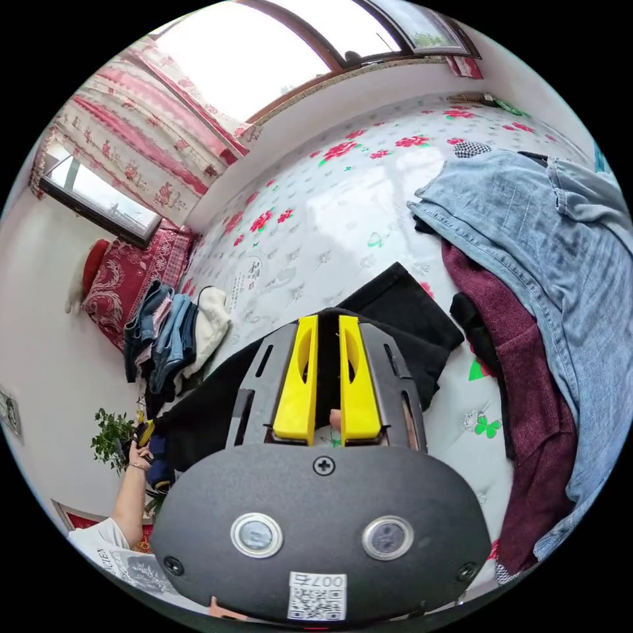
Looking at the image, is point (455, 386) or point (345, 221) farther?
point (345, 221)

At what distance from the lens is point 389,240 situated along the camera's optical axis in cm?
37.7

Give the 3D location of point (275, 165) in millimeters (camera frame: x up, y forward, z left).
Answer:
(1088, 998, 285)

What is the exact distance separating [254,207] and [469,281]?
42.80 inches

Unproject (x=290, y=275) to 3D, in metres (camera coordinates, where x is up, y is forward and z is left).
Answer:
(0.131, 0.511, 0.075)

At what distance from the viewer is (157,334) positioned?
0.451 m

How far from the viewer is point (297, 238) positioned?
0.562 metres

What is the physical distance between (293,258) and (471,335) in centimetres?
48.7

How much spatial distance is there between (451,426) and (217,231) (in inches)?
60.71

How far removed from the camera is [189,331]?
0.576m

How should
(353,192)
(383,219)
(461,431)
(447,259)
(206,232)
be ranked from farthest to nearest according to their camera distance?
1. (206,232)
2. (353,192)
3. (383,219)
4. (447,259)
5. (461,431)

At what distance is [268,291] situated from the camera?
0.541 metres

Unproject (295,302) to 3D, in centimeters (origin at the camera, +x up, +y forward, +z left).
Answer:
(5.0, 46.2, 5.5)

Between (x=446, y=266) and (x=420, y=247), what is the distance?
74mm

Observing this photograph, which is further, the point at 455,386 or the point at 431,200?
the point at 431,200

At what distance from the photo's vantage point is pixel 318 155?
78.4cm

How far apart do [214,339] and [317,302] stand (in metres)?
0.393

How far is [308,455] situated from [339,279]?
393 mm

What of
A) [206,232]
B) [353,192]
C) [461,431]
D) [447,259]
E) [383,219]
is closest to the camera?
[461,431]

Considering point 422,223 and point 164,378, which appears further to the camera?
point 164,378

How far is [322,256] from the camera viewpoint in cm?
47.0

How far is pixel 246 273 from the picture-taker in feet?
2.173

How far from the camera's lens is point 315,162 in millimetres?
756
